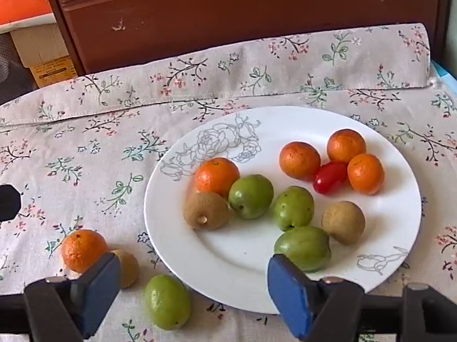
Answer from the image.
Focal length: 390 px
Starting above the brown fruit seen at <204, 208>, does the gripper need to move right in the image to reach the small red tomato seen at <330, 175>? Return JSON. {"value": "yes"}
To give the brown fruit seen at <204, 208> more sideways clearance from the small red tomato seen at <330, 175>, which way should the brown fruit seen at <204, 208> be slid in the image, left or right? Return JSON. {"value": "left"}
